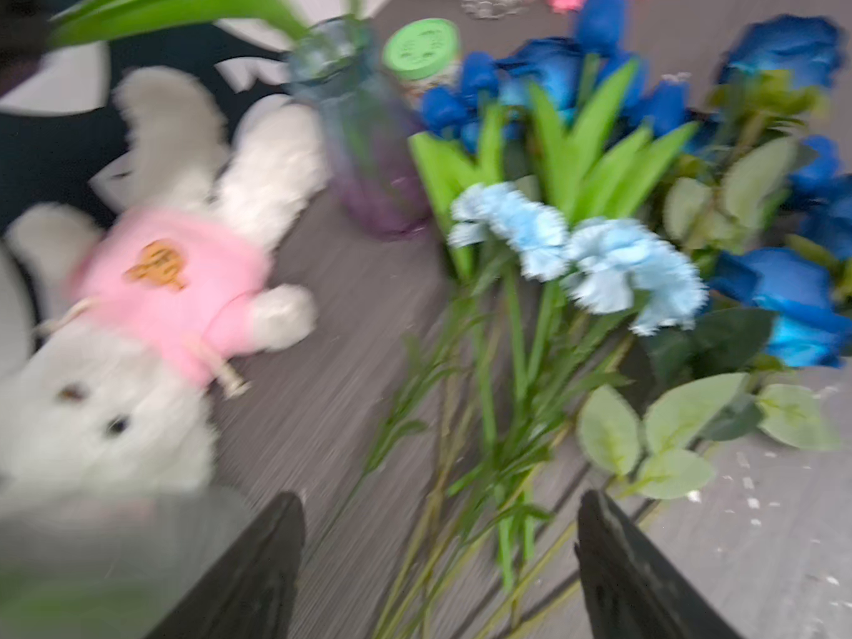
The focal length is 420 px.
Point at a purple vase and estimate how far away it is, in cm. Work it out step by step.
Location: (368, 120)
Edge pixels: (325, 145), (411, 109)
Apparent size = √((411 - 325)² + (145 - 109)²) = 93 px
True size ≈ 6.6 cm
Depth = focal length · true size / apparent size = 420 · 6.6 / 93 = 29.8 cm
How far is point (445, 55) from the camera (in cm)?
38.3
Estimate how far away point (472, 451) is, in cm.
26.6
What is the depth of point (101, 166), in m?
0.41
